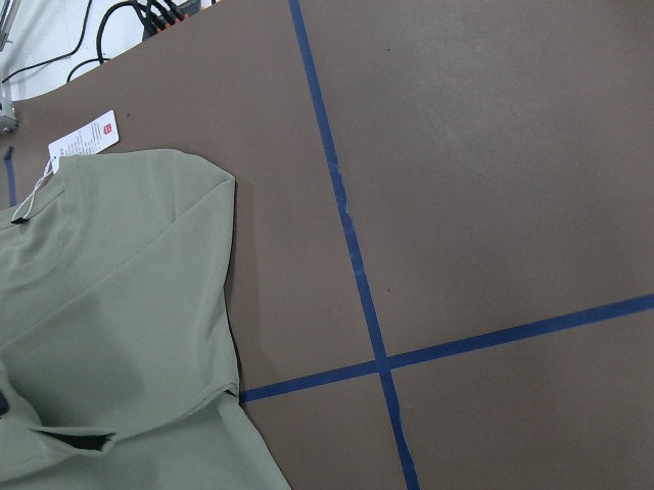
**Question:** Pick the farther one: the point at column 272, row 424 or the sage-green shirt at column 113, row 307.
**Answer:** My answer is the sage-green shirt at column 113, row 307.

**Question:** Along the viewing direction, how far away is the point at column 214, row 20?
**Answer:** Approximately 50.2 centimeters.

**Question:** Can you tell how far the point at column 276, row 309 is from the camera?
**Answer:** 42.6 centimeters.

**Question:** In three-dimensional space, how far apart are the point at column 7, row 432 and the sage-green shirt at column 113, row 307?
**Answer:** The distance is about 18.7 centimeters.

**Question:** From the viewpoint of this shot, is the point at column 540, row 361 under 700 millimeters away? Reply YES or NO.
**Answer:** YES

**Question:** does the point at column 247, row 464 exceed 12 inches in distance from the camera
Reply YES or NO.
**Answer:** YES

